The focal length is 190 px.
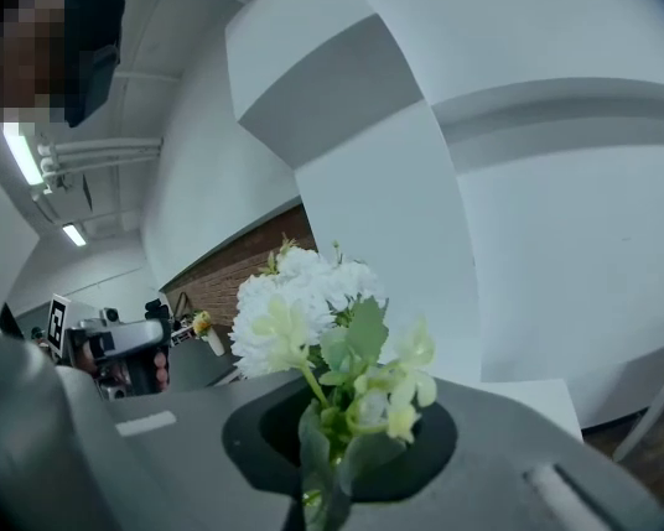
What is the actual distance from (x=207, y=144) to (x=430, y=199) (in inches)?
47.11

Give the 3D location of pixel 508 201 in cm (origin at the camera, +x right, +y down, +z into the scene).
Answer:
(47.3, -18.3, 37.3)

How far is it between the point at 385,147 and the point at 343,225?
220 mm

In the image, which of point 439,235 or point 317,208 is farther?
point 317,208

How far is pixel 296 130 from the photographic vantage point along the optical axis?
0.42m

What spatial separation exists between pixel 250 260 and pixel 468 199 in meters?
1.16

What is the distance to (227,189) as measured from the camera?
85.0cm

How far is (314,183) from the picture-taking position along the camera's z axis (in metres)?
0.51

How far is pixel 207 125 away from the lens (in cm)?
84.3

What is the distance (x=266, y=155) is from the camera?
2.127ft

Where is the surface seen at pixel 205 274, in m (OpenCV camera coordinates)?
(-1.277, 0.075, 1.701)

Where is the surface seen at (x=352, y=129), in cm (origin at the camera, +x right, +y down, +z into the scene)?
(4.5, -32.8, 39.5)

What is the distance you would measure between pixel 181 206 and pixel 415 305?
1771mm

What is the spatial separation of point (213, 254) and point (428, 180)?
5.295 ft

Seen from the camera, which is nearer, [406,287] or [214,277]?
[406,287]

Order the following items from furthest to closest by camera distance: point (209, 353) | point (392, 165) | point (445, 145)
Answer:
point (209, 353), point (392, 165), point (445, 145)

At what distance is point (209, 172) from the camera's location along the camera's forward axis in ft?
3.00

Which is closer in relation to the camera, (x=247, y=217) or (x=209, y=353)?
(x=247, y=217)

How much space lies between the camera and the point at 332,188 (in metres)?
0.48

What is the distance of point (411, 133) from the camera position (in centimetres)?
33.7

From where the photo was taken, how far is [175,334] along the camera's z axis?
209.9 centimetres

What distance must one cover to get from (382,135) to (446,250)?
0.30 m

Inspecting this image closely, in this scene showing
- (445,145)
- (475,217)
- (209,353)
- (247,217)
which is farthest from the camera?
(209,353)
